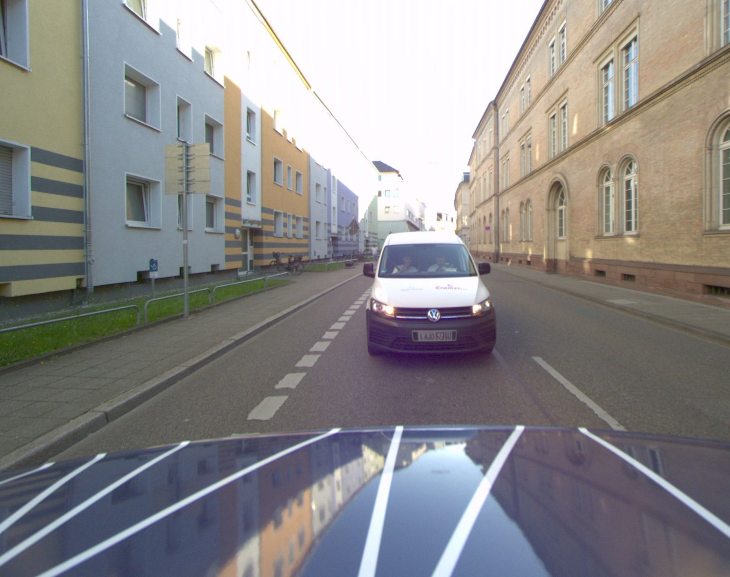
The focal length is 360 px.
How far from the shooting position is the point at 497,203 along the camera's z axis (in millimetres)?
29379

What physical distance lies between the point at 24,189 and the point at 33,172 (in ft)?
1.28

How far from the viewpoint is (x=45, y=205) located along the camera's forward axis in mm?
7557

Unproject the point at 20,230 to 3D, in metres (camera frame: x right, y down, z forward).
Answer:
(-6.26, -1.12, 7.18)

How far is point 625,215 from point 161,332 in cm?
1391

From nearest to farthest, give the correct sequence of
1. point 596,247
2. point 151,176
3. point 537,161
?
1. point 151,176
2. point 596,247
3. point 537,161

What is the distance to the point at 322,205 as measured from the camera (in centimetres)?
2670

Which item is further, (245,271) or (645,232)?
(245,271)

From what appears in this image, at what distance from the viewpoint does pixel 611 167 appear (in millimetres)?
11634

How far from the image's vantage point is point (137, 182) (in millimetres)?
9962

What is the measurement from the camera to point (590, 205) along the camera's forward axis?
1349 centimetres

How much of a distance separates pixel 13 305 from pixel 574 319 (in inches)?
440

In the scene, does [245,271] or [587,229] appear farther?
[245,271]

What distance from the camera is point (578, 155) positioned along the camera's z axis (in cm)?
1418

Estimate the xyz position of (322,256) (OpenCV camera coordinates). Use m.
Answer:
(-2.99, -2.49, 27.07)

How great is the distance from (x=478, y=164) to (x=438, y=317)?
1502 inches

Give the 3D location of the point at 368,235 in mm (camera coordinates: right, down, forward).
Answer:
(775, -6792, 44662)

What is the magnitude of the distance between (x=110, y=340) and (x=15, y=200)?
11.4ft

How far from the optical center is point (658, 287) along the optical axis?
9.61 meters

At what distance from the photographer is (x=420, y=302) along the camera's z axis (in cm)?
457

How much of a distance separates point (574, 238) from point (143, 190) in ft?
53.7

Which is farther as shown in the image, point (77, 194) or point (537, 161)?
point (537, 161)

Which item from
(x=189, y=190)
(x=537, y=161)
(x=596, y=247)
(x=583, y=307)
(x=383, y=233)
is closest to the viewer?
(x=189, y=190)
